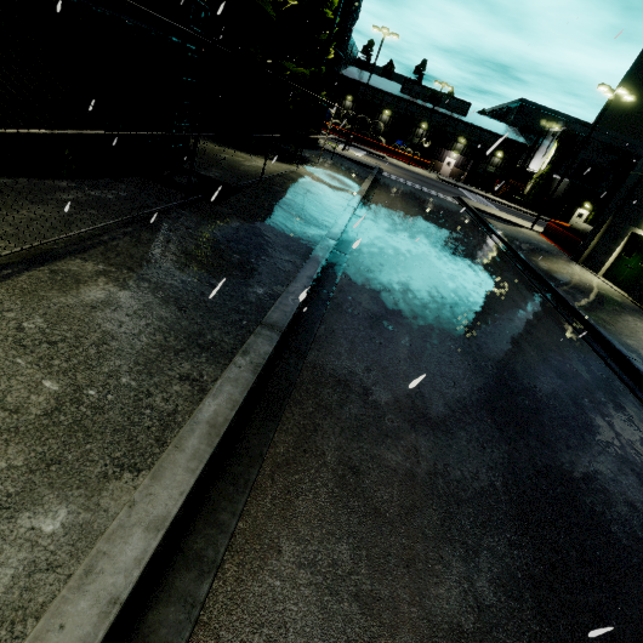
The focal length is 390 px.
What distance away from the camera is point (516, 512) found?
4160 mm

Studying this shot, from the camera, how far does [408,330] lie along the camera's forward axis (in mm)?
7159

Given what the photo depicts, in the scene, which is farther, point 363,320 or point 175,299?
point 363,320

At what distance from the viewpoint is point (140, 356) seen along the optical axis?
430 centimetres

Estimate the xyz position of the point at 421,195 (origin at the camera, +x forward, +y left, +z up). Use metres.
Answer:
(27.20, -6.88, 8.70)

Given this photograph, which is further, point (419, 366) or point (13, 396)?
point (419, 366)

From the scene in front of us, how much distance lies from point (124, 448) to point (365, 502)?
87.5 inches

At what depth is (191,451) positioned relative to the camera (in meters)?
3.02

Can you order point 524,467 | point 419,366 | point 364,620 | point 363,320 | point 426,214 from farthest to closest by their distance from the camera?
point 426,214, point 363,320, point 419,366, point 524,467, point 364,620

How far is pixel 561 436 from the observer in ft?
19.1

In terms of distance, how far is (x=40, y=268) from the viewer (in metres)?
4.66

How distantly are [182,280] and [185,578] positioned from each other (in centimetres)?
422

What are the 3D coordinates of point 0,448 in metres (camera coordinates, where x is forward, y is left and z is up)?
(2.87, 2.46, -0.97)

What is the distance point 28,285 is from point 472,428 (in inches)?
225

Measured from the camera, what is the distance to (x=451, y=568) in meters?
3.32

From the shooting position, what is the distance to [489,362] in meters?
7.21

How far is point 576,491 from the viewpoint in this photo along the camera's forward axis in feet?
15.8

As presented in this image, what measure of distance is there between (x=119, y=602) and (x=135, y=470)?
4.23 ft

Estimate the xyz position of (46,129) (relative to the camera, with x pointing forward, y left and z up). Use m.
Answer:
(6.76, 4.94, 3.45)

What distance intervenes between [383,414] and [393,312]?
127 inches

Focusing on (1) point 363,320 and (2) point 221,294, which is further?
(1) point 363,320

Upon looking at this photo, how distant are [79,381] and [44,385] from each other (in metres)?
0.29

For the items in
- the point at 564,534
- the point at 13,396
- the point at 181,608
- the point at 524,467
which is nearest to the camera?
the point at 181,608
